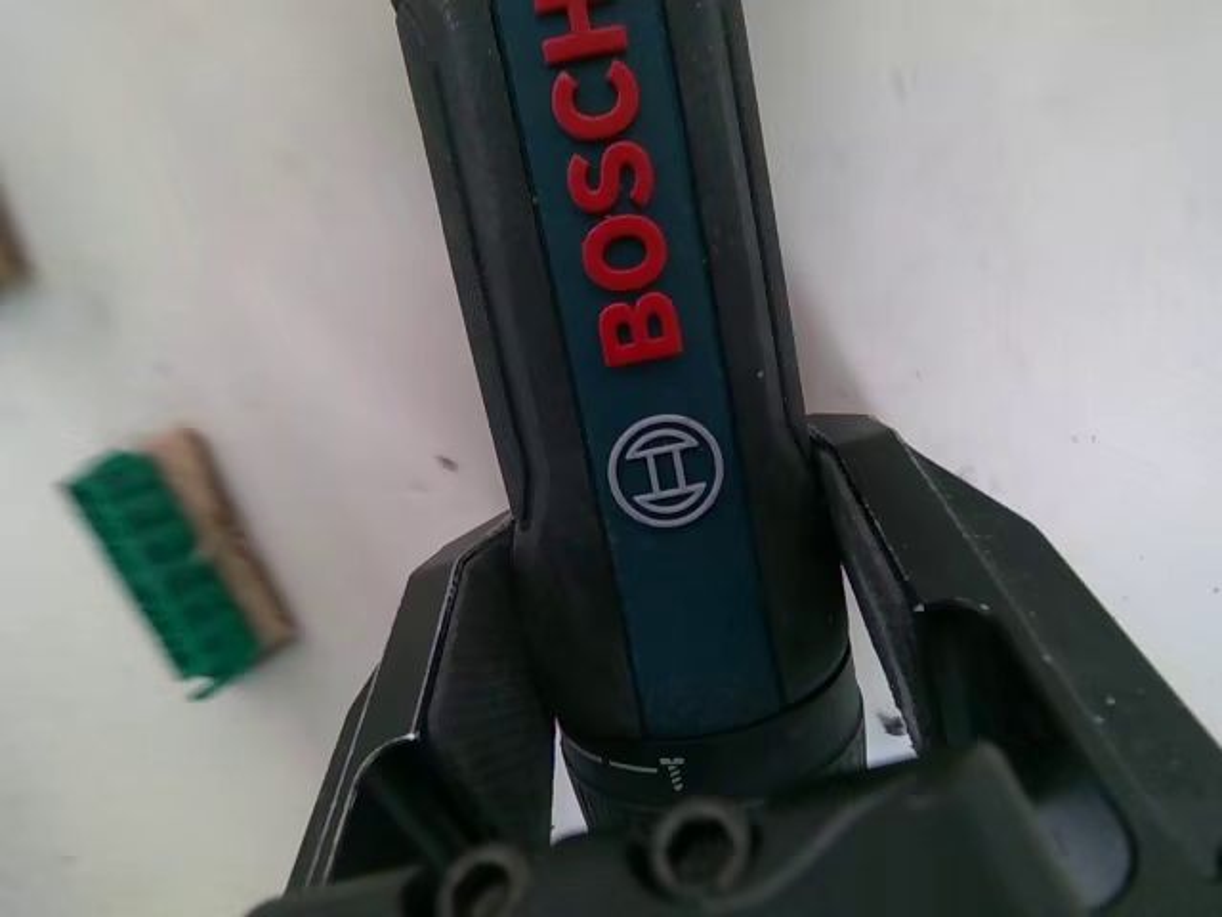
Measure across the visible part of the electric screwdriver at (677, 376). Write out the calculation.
Actual span ≈ 3.2 cm
Edges: (489, 414), (795, 353)
Span in pixels = √((795 - 489)² + (414 - 353)²) = 312 px
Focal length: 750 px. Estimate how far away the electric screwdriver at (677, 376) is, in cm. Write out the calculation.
Distance = focal length × actual span / span in pixels = 750 × 3.2 / 312 = 7.7 cm
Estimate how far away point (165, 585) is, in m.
0.125
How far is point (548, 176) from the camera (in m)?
0.070
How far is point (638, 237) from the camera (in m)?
0.071
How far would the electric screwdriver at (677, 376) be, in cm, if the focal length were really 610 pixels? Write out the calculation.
Distance = focal length × actual span / span in pixels = 610 × 3.2 / 312 = 6.3 cm
